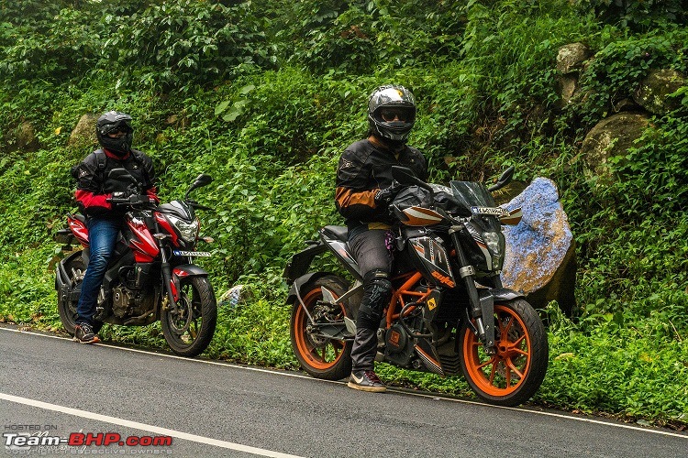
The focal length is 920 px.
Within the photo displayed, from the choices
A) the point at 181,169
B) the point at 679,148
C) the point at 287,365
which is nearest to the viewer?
the point at 287,365

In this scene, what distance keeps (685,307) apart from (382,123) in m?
3.94

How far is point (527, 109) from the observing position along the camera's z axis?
41.3ft

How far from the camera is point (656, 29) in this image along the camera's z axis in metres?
11.9

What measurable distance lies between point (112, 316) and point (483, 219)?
15.4 feet

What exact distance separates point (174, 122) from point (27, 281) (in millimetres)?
5335

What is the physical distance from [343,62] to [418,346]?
973 cm

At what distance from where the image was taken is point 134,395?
6734 millimetres

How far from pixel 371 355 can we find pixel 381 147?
1768mm

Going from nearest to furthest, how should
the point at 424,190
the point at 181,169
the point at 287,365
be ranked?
1. the point at 424,190
2. the point at 287,365
3. the point at 181,169

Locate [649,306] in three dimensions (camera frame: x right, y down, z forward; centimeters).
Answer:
(320, 81, 962)

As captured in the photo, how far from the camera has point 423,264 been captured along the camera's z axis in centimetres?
723

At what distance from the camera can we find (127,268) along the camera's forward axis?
998cm

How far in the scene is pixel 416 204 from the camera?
24.2 ft

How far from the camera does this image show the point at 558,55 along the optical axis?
12.6 m

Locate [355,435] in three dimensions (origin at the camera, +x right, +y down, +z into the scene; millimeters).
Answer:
(70, 1262, 5613)

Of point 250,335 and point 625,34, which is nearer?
point 250,335

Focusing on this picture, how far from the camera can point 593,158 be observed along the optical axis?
11.4 m

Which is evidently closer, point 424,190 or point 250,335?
point 424,190

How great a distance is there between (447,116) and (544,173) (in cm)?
222

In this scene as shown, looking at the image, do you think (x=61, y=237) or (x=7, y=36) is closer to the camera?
(x=61, y=237)

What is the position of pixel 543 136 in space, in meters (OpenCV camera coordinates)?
(2.63, -1.21, 12.12)

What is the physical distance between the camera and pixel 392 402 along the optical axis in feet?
22.6
